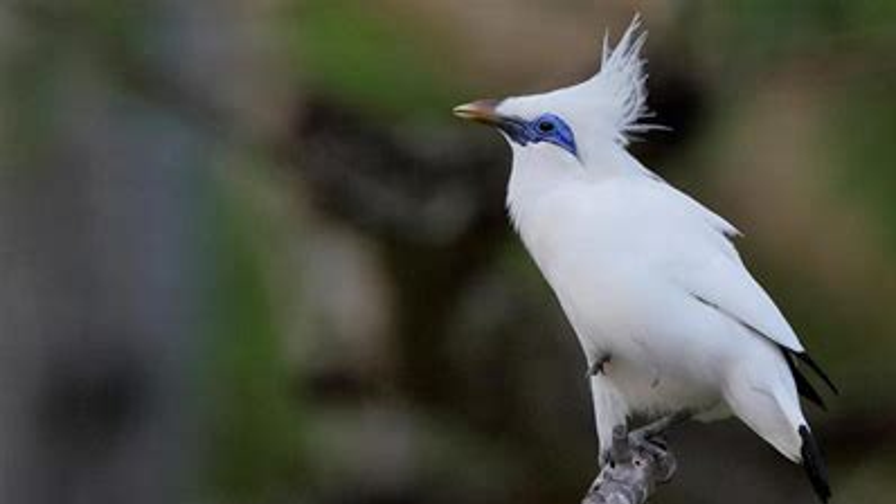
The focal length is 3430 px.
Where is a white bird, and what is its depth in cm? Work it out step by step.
Location: (644, 266)
Edge pixels: (532, 95), (825, 500)
Span in the image = sqrt((825 - 532)**2 + (500 - 95)**2) = 500 px
Real span ~ 21.5 cm
Distance from the camera = focal length * real span / span in the image = 3430 * 21.5 / 500 = 147.5 cm
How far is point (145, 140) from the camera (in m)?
2.072
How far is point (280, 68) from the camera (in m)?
2.110
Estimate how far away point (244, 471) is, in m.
2.126
